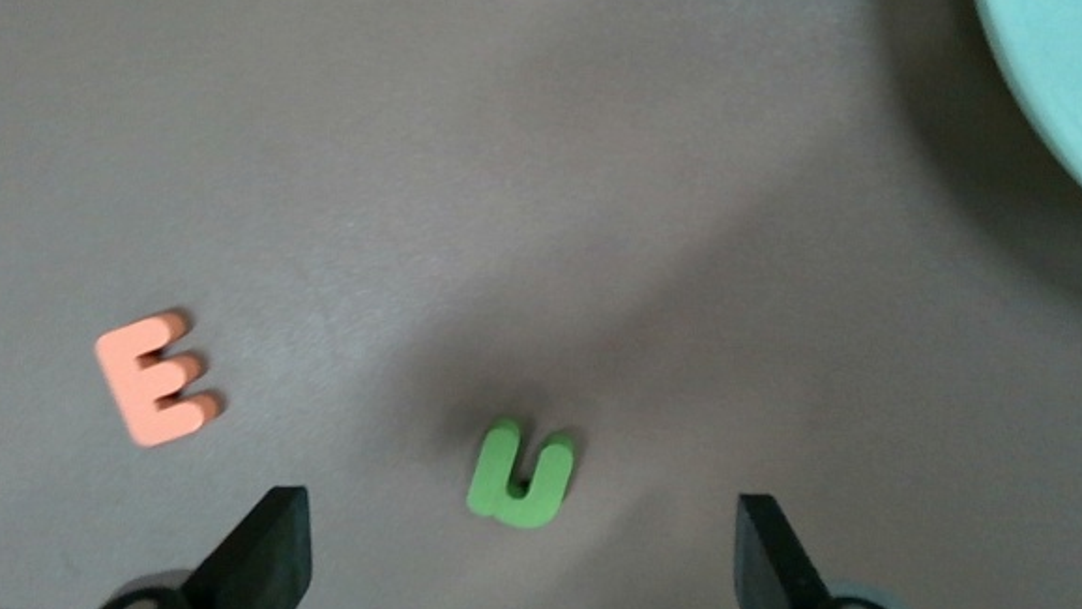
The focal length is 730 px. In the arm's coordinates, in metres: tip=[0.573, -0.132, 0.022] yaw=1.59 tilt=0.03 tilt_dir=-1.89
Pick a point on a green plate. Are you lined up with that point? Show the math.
Green plate: at (1069, 21)
Where the gripper would land: (531, 491)
Offset right in the picture ≈ 0.130 m
Offset up in the picture ≈ 0.115 m
Picture right, in the arm's axes = (cos(yaw), sin(yaw)) = (cos(1.59), sin(1.59)) = (-0.019, 1.000)
Picture up, in the arm's axes = (-sin(yaw), cos(yaw)) = (-1.000, -0.019)
Move = offset right × picture right + offset up × picture up = 0.130 × (-0.019, 1.000) + 0.115 × (-1.000, -0.019) = (-0.117, 0.128) m
Target = tip + move = (0.573, -0.132) + (-0.117, 0.128) = (0.456, -0.004) m
Distance to move = √((-0.117)² + 0.128²) = 0.173 m
Lined up (within 0.02 m)? 0.173 ≥ 0.02, so no
